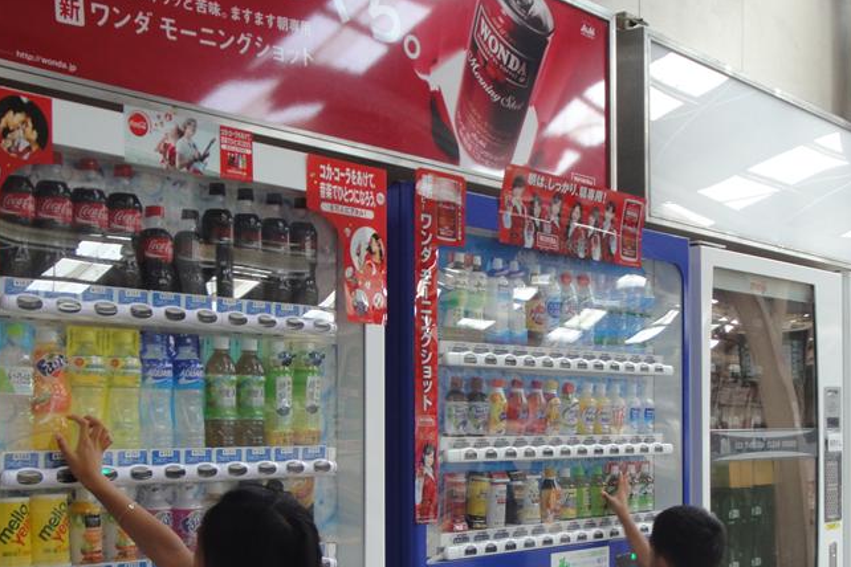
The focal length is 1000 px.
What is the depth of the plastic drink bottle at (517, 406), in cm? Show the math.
Edges: (518, 379), (518, 435)
Physical size ≈ 17.4 cm
Size in pixels = 435 - 379 = 56 px
Depth = focal length × physical size / size in pixels = 1000 × 17.4 / 56 = 310.7 cm
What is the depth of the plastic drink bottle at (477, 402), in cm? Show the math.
Edges: (477, 376), (477, 435)
Physical size ≈ 17.6 cm
Size in pixels = 435 - 376 = 59 px
Depth = focal length × physical size / size in pixels = 1000 × 17.6 / 59 = 298.3 cm
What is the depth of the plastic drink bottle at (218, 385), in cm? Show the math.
Edges: (220, 337), (220, 447)
Physical size ≈ 26.5 cm
Size in pixels = 447 - 337 = 110 px
Depth = focal length × physical size / size in pixels = 1000 × 26.5 / 110 = 240.9 cm
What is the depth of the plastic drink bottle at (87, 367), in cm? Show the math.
Edges: (86, 325), (91, 416)
Physical size ≈ 19.6 cm
Size in pixels = √((91 - 86)² + (416 - 325)²) = 91 px
Depth = focal length × physical size / size in pixels = 1000 × 19.6 / 91 = 215.4 cm
